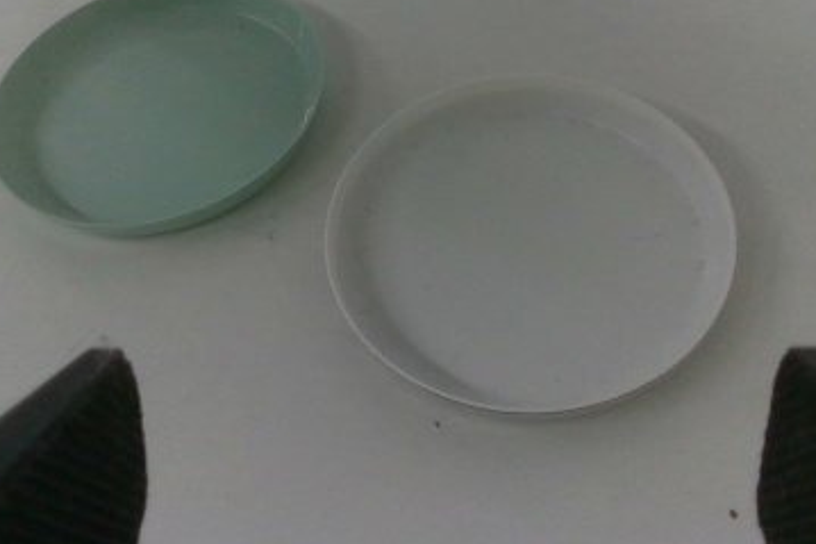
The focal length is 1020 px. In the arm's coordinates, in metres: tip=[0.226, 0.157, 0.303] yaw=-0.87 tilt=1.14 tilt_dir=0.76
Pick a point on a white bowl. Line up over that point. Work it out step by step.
White bowl: pixel (533, 240)
Where the gripper would land: below the image
Error right in the image ≈ 0.026 m
Error up in the image ≈ 0.261 m
Image right, in the arm's axes = (cos(yaw), sin(yaw)) = (cos(-0.87), sin(-0.87)) = (0.645, -0.764)
Image up, in the arm's axes = (-sin(yaw), cos(yaw)) = (0.764, 0.645)
Move = error right × image right + error up × image up = 0.026 × (0.645, -0.764) + 0.261 × (0.764, 0.645) = (0.216, 0.148) m
Target = tip + move = (0.226, 0.157) + (0.216, 0.148) = (0.442, 0.305) m
Length of the move = √(0.216² + 0.148²) = 0.262 m
Already lined up (within 0.02 m)? 0.262 ≥ 0.02, so no
